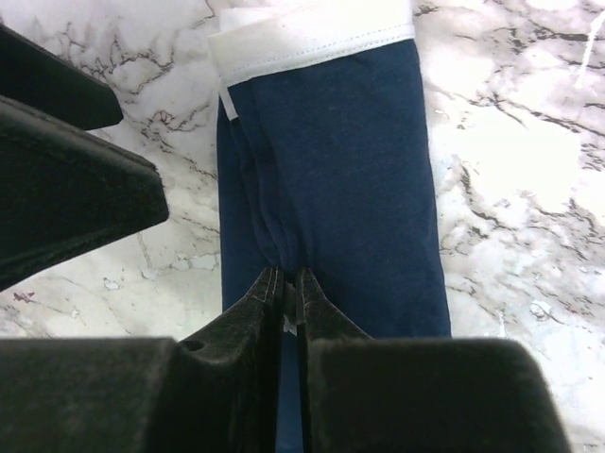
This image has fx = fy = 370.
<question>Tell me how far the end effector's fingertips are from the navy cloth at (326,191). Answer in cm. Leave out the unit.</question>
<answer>3.9</answer>
